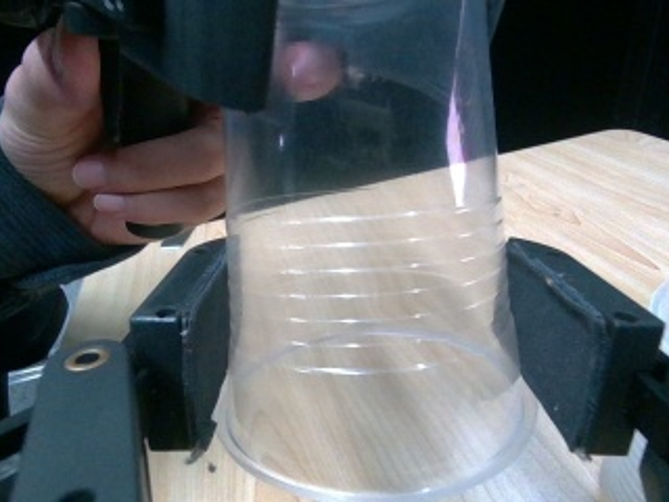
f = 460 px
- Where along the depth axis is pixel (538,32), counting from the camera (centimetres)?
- It's about 103.4 cm away.
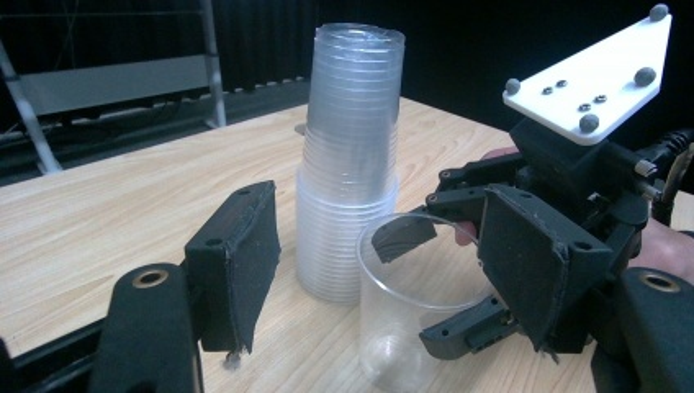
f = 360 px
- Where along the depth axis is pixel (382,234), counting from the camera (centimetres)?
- It's about 21.7 cm away.
